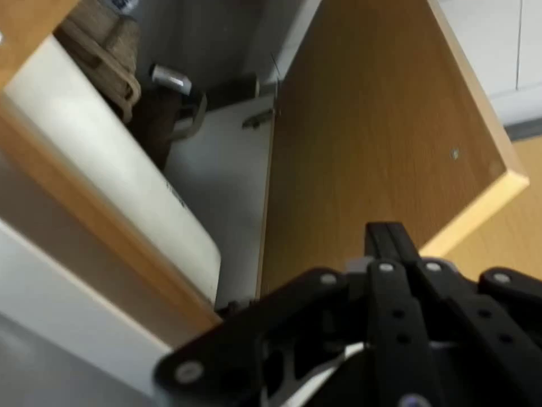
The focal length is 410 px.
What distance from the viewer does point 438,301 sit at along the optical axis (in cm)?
10.5

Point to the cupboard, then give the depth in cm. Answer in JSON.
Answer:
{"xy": [223, 164], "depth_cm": 90.9}

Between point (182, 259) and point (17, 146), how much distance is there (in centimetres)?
28.0

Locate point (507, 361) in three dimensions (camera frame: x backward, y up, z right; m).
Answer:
(-0.076, -0.031, 0.046)

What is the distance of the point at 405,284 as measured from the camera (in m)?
0.113

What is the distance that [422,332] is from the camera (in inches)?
3.47

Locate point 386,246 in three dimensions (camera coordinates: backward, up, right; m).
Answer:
(-0.141, -0.015, 0.040)

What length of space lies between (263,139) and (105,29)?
0.407 metres

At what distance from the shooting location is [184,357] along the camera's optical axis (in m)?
0.091

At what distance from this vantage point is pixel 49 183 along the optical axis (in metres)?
0.289

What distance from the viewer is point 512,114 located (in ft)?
3.938

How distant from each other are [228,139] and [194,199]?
18.3 centimetres

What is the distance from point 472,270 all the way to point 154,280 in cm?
84.0

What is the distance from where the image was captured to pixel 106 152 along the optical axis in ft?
1.426

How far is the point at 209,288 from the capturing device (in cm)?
57.1

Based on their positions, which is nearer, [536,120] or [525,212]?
[525,212]

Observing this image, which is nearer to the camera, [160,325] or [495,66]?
[160,325]

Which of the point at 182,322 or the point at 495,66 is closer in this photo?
the point at 182,322
